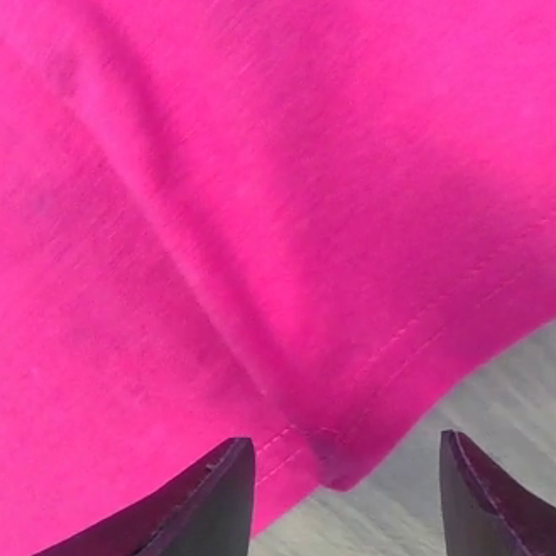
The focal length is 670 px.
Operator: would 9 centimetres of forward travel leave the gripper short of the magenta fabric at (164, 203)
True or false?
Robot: false
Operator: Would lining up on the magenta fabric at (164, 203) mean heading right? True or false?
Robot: false
